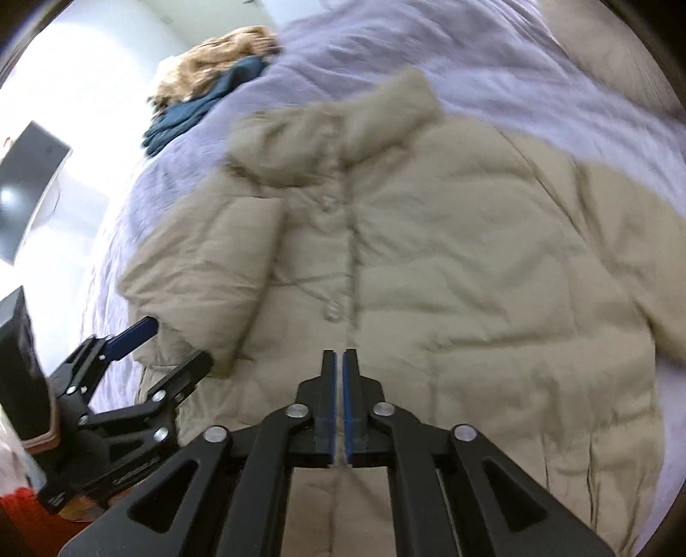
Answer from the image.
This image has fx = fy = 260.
[request] Would you say the spot at pixel 127,183 is behind the spot at pixel 525,304, depth-wise, from the camera's view?
Options: No | Yes
[reply] Yes
[request] Give me the depth of the spot at pixel 535,351.
Options: 290 millimeters | 1335 millimeters | 135 millimeters | 622 millimeters
[reply] 135 millimeters
[request] Give me the range from the camera to the spot at pixel 370,354.
Options: 117 millimeters | 188 millimeters
[reply] 188 millimeters
[request] Guess how far the spot at pixel 435,164 is from the lens.
Options: 684 millimeters | 364 millimeters | 194 millimeters
[reply] 194 millimeters
[request] I'd like the distance from the camera to the spot at pixel 383,331.
Options: 87 millimeters | 419 millimeters | 40 millimeters | 191 millimeters
[reply] 191 millimeters
[request] Estimate depth: the spot at pixel 354,155.
Options: 370 millimeters | 209 millimeters
[reply] 209 millimeters
[request] How far from the spot at pixel 535,351 is the spot at pixel 354,155?
Options: 210 millimeters | 104 millimeters
[reply] 210 millimeters
